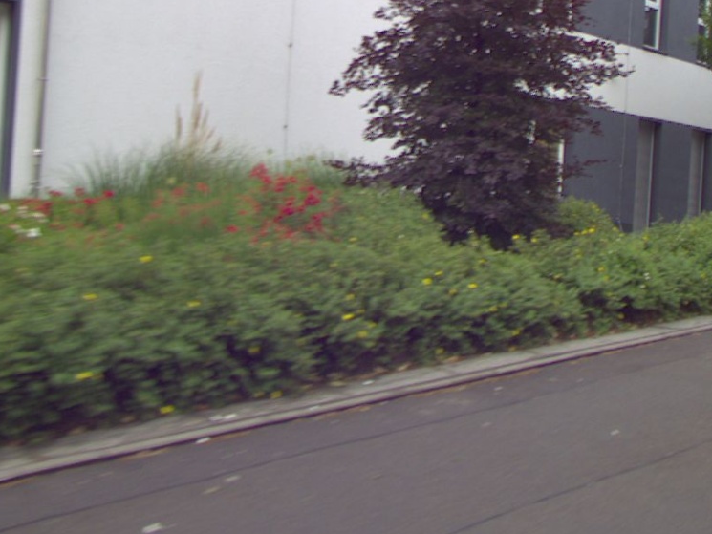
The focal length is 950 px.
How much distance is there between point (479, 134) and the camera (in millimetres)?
10938

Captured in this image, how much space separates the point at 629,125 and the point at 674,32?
2.83 m

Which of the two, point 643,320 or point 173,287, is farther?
point 643,320

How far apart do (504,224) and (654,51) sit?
39.4ft

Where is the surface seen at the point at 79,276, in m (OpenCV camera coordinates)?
(-1.56, 0.05, 5.31)

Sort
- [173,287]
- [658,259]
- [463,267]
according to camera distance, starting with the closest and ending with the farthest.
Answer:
1. [173,287]
2. [463,267]
3. [658,259]

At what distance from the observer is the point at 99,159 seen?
9951 mm

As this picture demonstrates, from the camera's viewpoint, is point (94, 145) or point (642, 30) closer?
point (94, 145)

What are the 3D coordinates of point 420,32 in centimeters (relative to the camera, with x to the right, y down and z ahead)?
(78, -279, 1153)

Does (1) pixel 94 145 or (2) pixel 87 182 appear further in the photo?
(1) pixel 94 145

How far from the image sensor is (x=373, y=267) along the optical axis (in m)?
7.07

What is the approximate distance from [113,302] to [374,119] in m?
8.08

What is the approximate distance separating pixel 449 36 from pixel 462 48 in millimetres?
319

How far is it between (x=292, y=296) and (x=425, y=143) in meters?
5.77

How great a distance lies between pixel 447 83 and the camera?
1165cm

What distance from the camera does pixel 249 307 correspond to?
575 centimetres

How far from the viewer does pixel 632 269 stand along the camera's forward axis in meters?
8.69

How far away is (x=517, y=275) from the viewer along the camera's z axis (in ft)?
24.6

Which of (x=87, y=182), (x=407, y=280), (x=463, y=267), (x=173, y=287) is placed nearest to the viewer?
(x=173, y=287)

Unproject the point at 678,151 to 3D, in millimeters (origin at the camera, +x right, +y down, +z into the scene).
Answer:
(7525, -2631, 22577)

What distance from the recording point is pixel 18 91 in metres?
11.3

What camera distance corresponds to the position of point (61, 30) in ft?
37.9

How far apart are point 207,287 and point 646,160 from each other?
18103 millimetres
